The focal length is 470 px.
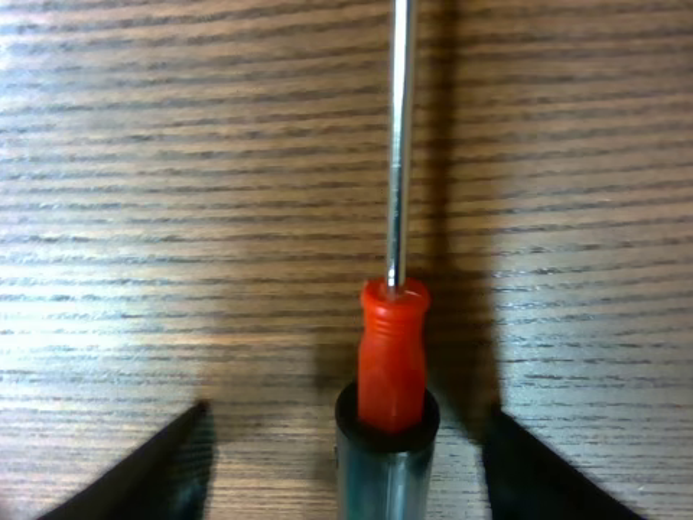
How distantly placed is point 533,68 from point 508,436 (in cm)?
5.8

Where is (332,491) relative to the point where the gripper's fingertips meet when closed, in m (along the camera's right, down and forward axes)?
(-0.003, 0.019, 0.012)

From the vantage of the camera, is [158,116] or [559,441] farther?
[559,441]

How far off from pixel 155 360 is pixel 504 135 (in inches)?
2.87

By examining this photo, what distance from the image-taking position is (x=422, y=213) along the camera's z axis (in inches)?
2.90

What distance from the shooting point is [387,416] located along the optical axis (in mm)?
75

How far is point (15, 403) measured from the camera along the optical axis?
9.4 cm

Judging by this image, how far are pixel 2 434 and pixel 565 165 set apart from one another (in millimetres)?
121

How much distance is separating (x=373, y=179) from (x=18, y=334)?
0.071 meters

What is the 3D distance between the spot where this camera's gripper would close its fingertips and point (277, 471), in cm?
2.2

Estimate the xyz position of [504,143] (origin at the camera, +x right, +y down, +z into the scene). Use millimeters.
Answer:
(23, -17, 68)

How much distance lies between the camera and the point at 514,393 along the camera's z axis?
0.092 m

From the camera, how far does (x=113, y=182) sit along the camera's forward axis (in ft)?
0.234

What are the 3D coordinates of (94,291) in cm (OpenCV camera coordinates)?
(-4.4, 0.5, 8.1)

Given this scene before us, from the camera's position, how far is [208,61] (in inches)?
2.48

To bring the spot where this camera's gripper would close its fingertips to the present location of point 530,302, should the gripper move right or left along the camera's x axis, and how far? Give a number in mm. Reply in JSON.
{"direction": "right", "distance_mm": 32}

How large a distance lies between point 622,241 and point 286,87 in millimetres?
59

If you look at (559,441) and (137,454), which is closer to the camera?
(137,454)

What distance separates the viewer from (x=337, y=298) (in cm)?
8.1

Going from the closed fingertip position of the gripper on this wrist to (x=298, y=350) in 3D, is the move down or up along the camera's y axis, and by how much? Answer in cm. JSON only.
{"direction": "up", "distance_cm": 1.8}

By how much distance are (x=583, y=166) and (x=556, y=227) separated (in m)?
0.010

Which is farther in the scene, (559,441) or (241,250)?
(559,441)

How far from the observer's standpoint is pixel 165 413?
9.6cm

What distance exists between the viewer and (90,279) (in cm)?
8.0

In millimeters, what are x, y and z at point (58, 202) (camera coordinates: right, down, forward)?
(-45, -9, 73)
